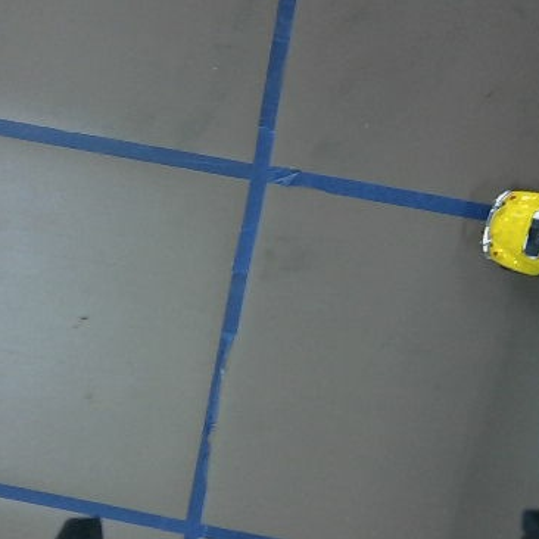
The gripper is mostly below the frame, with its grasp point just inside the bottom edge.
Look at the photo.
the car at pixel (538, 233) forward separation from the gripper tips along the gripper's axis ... 8.9 inches.
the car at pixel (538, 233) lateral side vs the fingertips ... Right.
